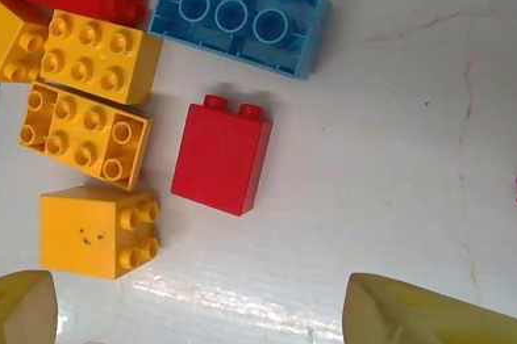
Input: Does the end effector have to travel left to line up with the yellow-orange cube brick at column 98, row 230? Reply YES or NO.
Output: YES
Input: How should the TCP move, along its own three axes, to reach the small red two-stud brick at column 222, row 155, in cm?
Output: right by 0.9; down by 3.3; forward by 10.5
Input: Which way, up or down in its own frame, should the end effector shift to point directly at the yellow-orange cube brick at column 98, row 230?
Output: down
